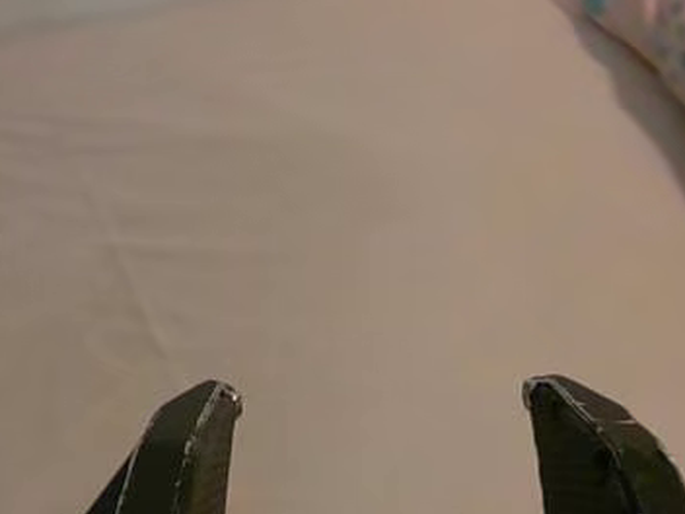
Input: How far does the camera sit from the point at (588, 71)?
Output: I'd estimate 29.6 inches.
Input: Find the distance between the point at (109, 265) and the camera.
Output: It's roughly 23.3 inches from the lens.
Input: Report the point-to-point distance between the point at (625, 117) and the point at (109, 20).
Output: approx 20.4 inches
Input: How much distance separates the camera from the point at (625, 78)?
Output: I'd estimate 28.7 inches.
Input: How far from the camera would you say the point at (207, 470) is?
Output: 3.5 inches or so.
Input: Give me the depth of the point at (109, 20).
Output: 33.2 inches.
